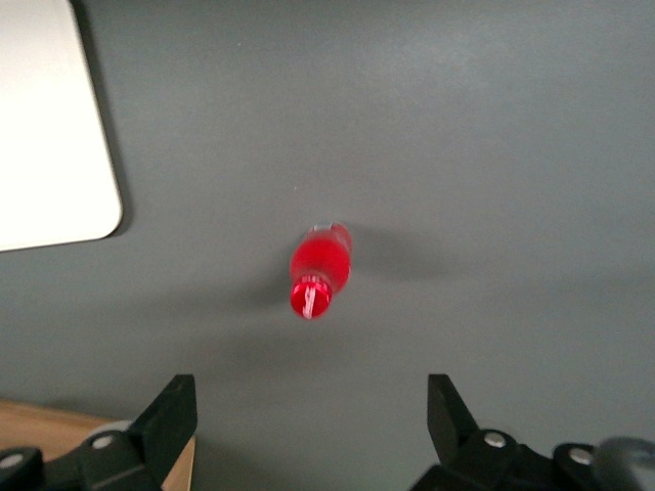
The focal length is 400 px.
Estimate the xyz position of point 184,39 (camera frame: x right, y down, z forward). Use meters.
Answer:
(-0.147, -0.206, 0.390)

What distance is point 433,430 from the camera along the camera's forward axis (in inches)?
4.93

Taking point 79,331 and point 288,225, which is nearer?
point 288,225

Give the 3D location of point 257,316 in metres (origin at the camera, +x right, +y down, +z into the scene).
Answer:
(-0.085, 0.080, 0.449)

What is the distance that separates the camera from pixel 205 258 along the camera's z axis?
1.432 ft

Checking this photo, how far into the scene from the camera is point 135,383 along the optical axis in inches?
18.55

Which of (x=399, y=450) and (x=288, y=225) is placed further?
(x=399, y=450)

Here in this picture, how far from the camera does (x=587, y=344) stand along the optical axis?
44.3 cm

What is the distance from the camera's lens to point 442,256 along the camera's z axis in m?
0.427

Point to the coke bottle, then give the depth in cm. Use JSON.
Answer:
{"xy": [320, 267], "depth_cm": 29.1}

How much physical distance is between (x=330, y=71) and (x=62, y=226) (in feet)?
1.099

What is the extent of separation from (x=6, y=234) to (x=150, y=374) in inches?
8.84

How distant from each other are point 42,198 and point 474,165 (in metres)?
0.464

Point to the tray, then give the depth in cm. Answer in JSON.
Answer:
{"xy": [51, 133], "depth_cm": 41.1}

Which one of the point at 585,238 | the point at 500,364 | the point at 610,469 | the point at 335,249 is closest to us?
the point at 610,469

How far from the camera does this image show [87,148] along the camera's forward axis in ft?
1.355

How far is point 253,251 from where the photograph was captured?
43.3 centimetres

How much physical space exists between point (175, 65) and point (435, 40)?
26.0 centimetres

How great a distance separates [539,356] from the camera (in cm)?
44.8
